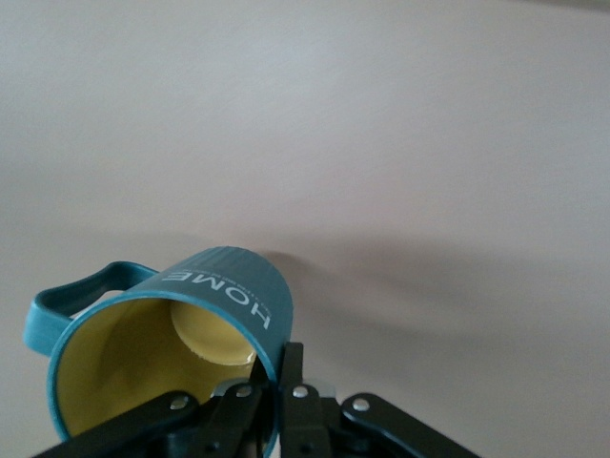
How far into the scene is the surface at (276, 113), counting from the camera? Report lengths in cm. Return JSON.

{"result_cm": 25.3}

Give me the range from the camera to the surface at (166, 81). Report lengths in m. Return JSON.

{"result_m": 0.257}

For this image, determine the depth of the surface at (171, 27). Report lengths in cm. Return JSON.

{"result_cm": 25.0}

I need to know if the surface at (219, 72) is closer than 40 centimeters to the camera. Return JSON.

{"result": true}

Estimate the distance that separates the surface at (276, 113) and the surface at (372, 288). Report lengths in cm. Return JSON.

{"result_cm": 14.1}

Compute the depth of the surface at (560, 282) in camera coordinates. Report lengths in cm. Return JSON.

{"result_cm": 25.3}

